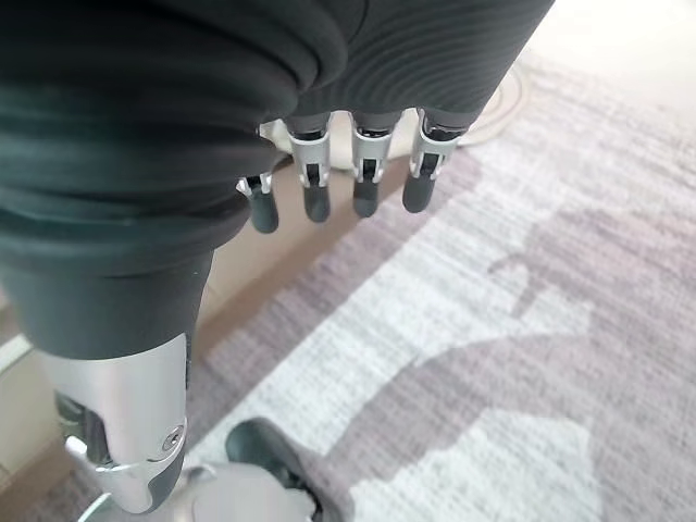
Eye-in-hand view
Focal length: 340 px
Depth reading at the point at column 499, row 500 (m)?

0.482 m

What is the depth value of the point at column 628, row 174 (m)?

0.785 m

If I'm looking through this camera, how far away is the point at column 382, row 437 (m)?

0.511 m

